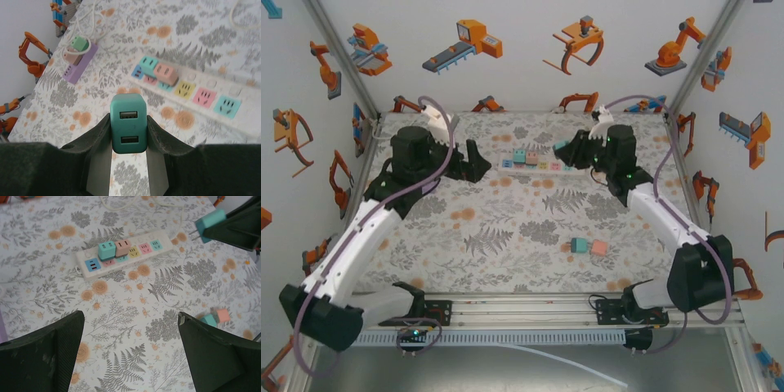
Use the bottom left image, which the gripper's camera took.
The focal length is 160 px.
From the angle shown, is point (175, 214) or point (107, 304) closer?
point (107, 304)

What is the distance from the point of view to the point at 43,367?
0.082 metres

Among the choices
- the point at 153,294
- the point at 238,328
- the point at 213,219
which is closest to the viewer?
the point at 213,219

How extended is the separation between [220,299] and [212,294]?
0.036 meters

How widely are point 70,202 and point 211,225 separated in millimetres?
431

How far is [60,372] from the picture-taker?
10.2 cm

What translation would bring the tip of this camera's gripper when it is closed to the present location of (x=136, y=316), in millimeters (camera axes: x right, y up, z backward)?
(19, -43, -295)

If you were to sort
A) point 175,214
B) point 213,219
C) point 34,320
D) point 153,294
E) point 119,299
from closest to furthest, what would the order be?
point 213,219
point 34,320
point 119,299
point 153,294
point 175,214

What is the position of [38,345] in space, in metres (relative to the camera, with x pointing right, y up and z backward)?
(-0.044, -0.025, -0.077)

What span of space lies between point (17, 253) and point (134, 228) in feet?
1.154

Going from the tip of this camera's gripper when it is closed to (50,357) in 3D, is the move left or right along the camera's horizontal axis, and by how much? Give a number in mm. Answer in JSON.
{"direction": "left", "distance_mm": 45}

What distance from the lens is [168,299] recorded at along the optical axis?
0.487 m

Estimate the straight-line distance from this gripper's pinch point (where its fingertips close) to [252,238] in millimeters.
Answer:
253

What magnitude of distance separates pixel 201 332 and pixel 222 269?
58.9 centimetres

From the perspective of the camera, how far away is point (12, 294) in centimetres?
37.8

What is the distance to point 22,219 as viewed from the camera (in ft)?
1.439

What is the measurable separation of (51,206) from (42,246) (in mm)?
141

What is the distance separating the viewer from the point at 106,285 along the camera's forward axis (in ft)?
1.469

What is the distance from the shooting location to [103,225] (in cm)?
50.5

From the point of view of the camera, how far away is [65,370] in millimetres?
108

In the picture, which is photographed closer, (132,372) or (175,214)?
(132,372)

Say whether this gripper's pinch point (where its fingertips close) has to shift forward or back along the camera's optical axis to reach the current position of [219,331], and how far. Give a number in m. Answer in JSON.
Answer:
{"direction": "back", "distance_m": 0.056}

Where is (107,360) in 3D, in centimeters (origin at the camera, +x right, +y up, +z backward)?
(-5.4, -16.1, -39.0)

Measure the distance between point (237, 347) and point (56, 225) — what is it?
0.522m

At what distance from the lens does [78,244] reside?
0.462 metres

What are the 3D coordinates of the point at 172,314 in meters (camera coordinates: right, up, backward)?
(0.130, -0.062, -0.475)

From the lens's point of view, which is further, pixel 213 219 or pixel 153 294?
pixel 153 294
